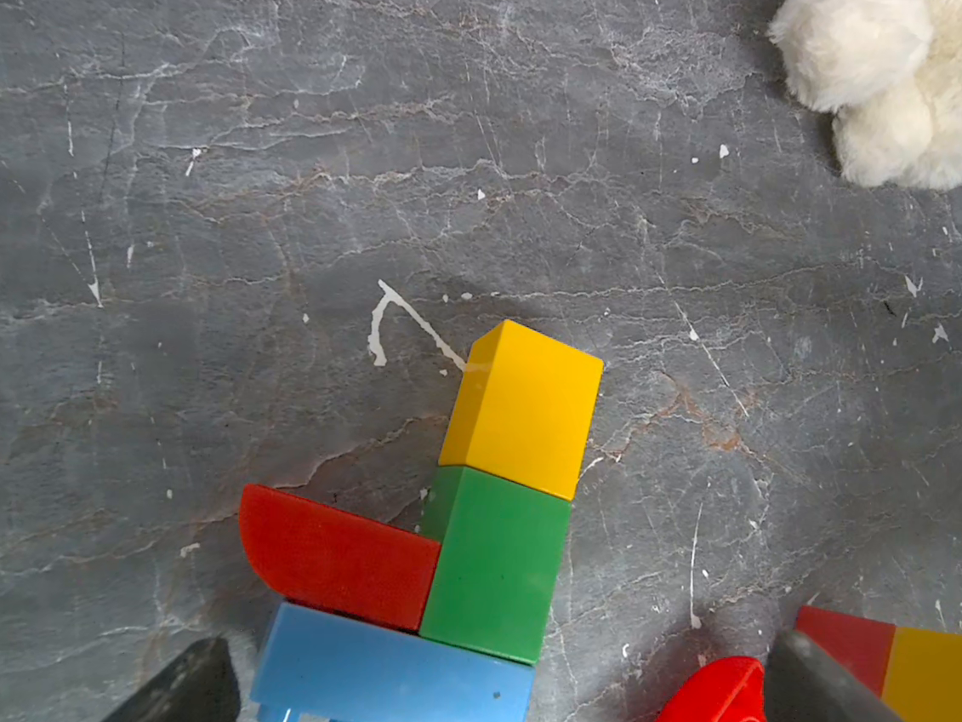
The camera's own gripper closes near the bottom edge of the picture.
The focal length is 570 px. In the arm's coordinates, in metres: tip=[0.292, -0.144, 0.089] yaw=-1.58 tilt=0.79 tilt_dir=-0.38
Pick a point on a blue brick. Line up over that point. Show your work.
Blue brick: at (390, 684)
Where the gripper would land: (434, 627)
Error right in the image ~ -0.010 m
Error up in the image ~ -0.011 m
Image right, in the arm's axes = (cos(yaw), sin(yaw)) = (cos(-1.58), sin(-1.58)) = (-0.009, -1.000)
Image up, in the arm's axes = (-sin(yaw), cos(yaw)) = (1.000, -0.009)
Move = error right * image right + error up * image up = -0.010 * (-0.009, -1.000) + (-0.011) * (1.000, -0.009) = (-0.011, 0.010) m
Target = tip + move = (0.292, -0.144) + (-0.011, 0.010) = (0.281, -0.134) m
Distance to move = sqrt((-0.011)**2 + 0.010**2) = 0.015 m
Lined up to begin with (within 0.02 m)? 0.015 < 0.02, so yes
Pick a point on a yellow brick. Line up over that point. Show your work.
Yellow brick: at (523, 409)
Where the gripper would land: (434, 627)
Error right in the image ~ 0.023 m
Error up in the image ~ 0.049 m
Image right, in the arm's axes = (cos(yaw), sin(yaw)) = (cos(-1.58), sin(-1.58)) = (-0.009, -1.000)
Image up, in the arm's axes = (-sin(yaw), cos(yaw)) = (1.000, -0.009)
Move = error right * image right + error up * image up = 0.023 * (-0.009, -1.000) + 0.049 * (1.000, -0.009) = (0.049, -0.023) m
Target = tip + move = (0.292, -0.144) + (0.049, -0.023) = (0.341, -0.167) m
Distance to move = sqrt(0.049**2 + (-0.023)**2) = 0.054 m
Lined up to begin with (within 0.02 m)? 0.054 >= 0.02, so no
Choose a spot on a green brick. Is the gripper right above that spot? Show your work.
Green brick: at (491, 598)
Where the gripper would land: (434, 627)
Error right in the image ~ 0.015 m
Error up in the image ~ 0.005 m
Image right, in the arm's axes = (cos(yaw), sin(yaw)) = (cos(-1.58), sin(-1.58)) = (-0.009, -1.000)
Image up, in the arm's axes = (-sin(yaw), cos(yaw)) = (1.000, -0.009)
Move = error right * image right + error up * image up = 0.015 * (-0.009, -1.000) + 0.005 * (1.000, -0.009) = (0.005, -0.015) m
Target = tip + move = (0.292, -0.144) + (0.005, -0.015) = (0.297, -0.159) m
Distance to move = sqrt(0.005**2 + (-0.015)**2) = 0.016 m
Lined up (within 0.02 m)? 0.016 < 0.02, so yes
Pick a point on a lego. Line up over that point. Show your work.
Lego: at (478, 538)
Where the gripper would land: (434, 627)
Error right in the image ~ 0.011 m
Error up in the image ~ 0.019 m
Image right, in the arm's axes = (cos(yaw), sin(yaw)) = (cos(-1.58), sin(-1.58)) = (-0.009, -1.000)
Image up, in the arm's axes = (-sin(yaw), cos(yaw)) = (1.000, -0.009)
Move = error right * image right + error up * image up = 0.011 * (-0.009, -1.000) + 0.019 * (1.000, -0.009) = (0.019, -0.011) m
Target = tip + move = (0.292, -0.144) + (0.019, -0.011) = (0.311, -0.155) m
Distance to move = sqrt(0.019**2 + (-0.011)**2) = 0.022 m
Lined up to begin with (within 0.02 m)? 0.022 >= 0.02, so no
